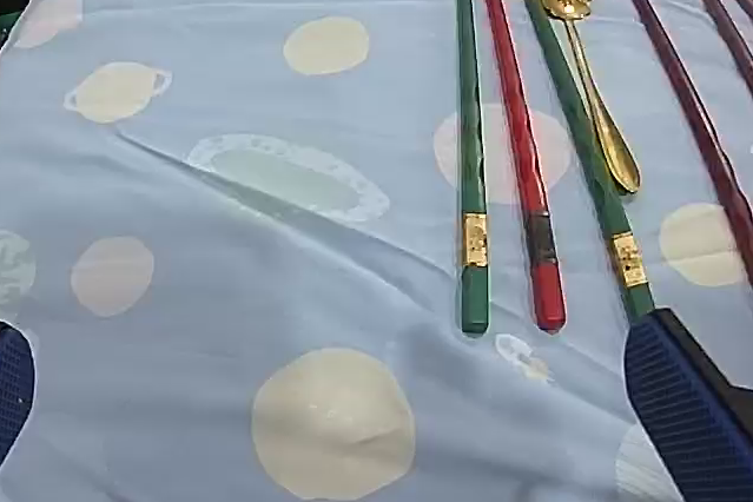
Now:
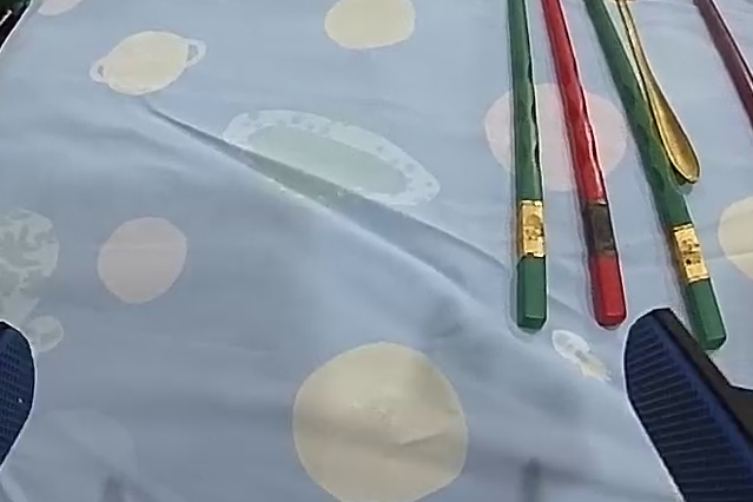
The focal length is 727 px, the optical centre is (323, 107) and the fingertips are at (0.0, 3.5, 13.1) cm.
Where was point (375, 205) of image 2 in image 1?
[328, 221]
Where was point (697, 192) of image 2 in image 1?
[637, 202]
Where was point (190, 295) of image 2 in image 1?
[157, 307]
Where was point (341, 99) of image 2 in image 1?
[298, 122]
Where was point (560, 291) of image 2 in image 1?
[503, 298]
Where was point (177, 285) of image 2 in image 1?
[145, 298]
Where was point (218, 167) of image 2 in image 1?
[183, 189]
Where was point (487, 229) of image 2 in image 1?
[434, 241]
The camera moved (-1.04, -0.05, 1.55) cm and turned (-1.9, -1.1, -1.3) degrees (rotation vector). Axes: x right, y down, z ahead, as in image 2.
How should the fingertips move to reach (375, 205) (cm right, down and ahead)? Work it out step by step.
In image 1: (328, 221)
Lens distortion: small
Without the rotation = (328, 221) rotated by (1.9, 1.1, 1.3) degrees = (340, 197)
Parallax in x = 340 - 375 = -35 px
Pixels from centre = 340 - 323 = 17 px
Depth = (focal length × move right - pixels from centre × move ahead) / parallax = (727 × (-1.04) - 17 × 1.55) / (-35) = (-756.08 - 26.35) / (-35) = -782.43 / (-35) = 22.4 cm
Right of the camera = (x - centre x) × depth / focal length = (375 - 323) × 22.4 / 727 = 1.6 cm
Down from the camera = (y - centre y) × depth / focal length = (205 - 107) × 22.4 / 727 = 3.0 cm
From the fingertips = (right, down, depth) - fingertips = (1.6, 3.0, 22.4) - (0.0, 3.5, 13.1) = (1.6, -0.5, 9.3) cm
If I closed now, would that point be between the fingertips? no
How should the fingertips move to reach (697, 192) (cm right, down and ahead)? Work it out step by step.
In image 1: (637, 202)
Lens distortion: too large to triangulate
Depth ≈ 21.2 cm
Right of the camera ≈ 12.1 cm
Down from the camera ≈ 2.8 cm
From the fingertips = (right, down, depth) - fingertips = (12.1, 2.8, 21.2) - (0.0, 3.5, 13.1) = (12.1, -0.7, 8.1) cm
If I closed now, would that point be between the fingertips? no
